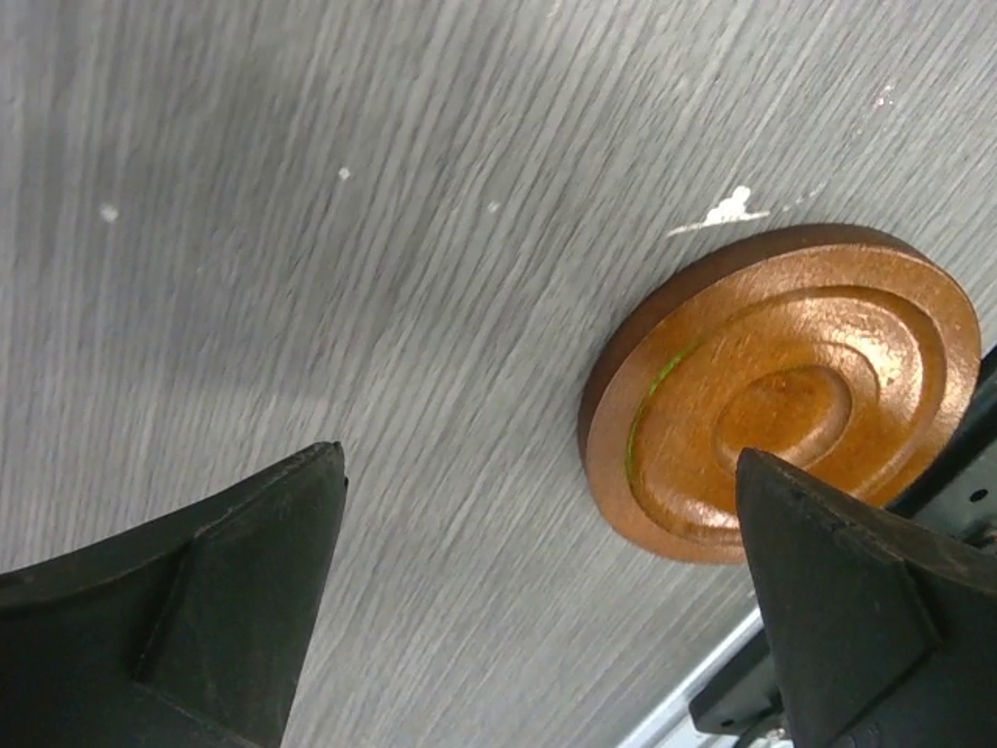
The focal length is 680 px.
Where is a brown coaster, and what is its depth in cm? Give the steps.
Pixel: (799, 349)
Edge pixels: (584, 461), (973, 309)
Size in the image = sqrt((973 - 584)^2 + (461 - 309)^2) = 418 px
Physical size ≈ 10.4 cm
Depth = focal length * physical size / size in the image = 680 * 10.4 / 418 = 16.9 cm
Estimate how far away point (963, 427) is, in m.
0.21
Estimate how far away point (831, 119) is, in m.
0.14
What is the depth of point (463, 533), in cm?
20.1
